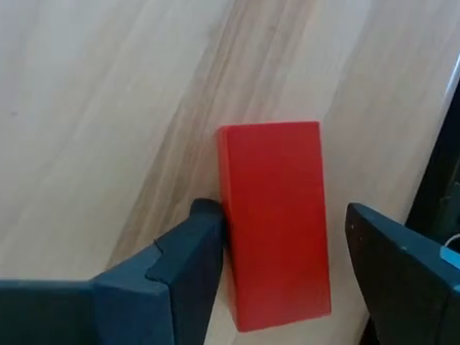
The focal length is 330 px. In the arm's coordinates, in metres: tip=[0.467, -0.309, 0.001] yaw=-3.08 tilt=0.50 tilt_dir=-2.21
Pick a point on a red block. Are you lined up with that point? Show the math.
Red block: at (274, 222)
Spot straight below the gripper: (282, 222)
Gap right in the picture ≈ -0.011 m
Gap up in the picture ≈ 0.004 m
Picture right, in the arm's axes = (cos(yaw), sin(yaw)) = (cos(-3.08), sin(-3.08)) = (-0.998, -0.062)
Picture up, in the arm's axes = (-sin(yaw), cos(yaw)) = (0.062, -0.998)
Move = gap right · picture right + gap up · picture up = -0.011 · (-0.998, -0.062) + 0.004 · (0.062, -0.998) = (0.011, -0.003) m
Target = tip + move = (0.467, -0.309) + (0.011, -0.003) = (0.478, -0.312) m
Length of the move = √(0.011² + (-0.003)²) = 0.011 m
Lined up (within 0.02 m)? 0.011 < 0.02, so yes
